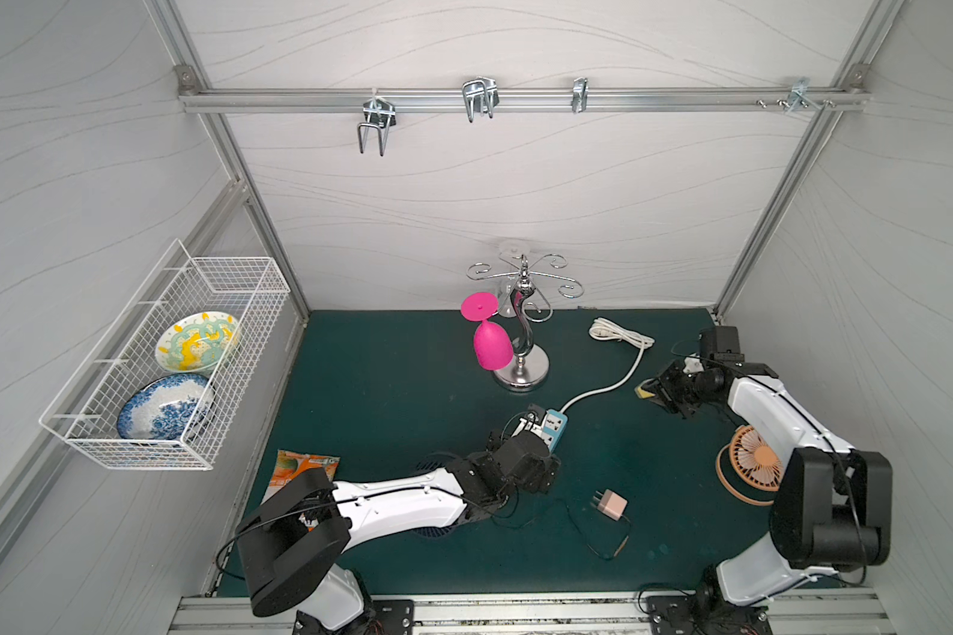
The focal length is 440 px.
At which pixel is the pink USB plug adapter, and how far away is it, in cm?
(609, 502), 86.5 cm
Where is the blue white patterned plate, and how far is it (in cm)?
(162, 409), 63.7 cm
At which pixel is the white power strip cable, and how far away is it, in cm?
(600, 329), 115.9 cm
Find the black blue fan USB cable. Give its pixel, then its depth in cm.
(565, 502), 88.5 cm
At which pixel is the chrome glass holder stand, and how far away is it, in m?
(523, 300), 0.935 m
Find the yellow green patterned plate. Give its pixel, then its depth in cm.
(192, 343), 71.4 cm
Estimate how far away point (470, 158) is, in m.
0.94
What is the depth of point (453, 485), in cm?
58.9
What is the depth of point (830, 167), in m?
0.89
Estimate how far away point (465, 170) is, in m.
0.96
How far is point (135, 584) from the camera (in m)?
0.68
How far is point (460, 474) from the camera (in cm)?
61.6
